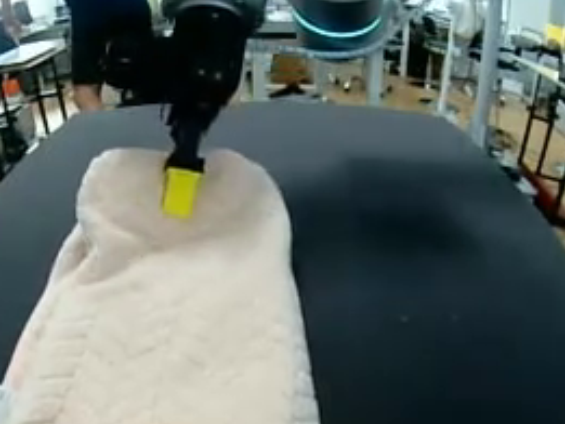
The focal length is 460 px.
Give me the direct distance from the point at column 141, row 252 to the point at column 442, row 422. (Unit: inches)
roughly 9.1 inches
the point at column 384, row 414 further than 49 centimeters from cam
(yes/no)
no
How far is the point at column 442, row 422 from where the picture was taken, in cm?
roughly 24.4 centimeters
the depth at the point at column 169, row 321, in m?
roughly 0.257 meters
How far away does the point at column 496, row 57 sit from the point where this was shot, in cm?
roughly 208.6 centimeters
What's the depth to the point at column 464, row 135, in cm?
roughly 72.3 centimeters
